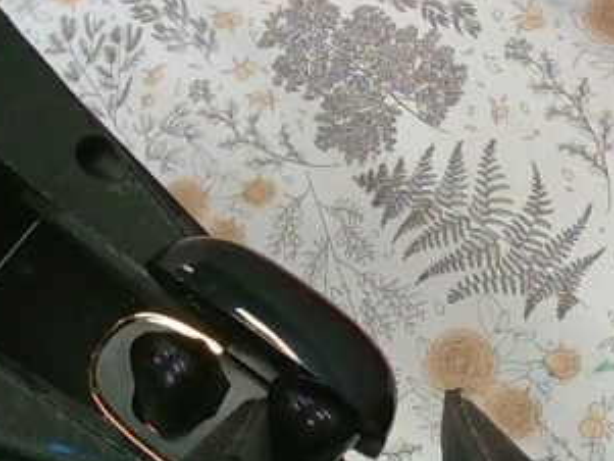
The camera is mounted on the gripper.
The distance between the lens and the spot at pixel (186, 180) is fifty-five centimetres.
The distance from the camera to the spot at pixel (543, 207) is forty-seven centimetres.
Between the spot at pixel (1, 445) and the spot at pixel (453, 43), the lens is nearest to the spot at pixel (1, 445).
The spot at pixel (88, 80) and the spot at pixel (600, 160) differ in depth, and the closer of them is the spot at pixel (600, 160).
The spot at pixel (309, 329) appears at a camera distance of thirteen centimetres.
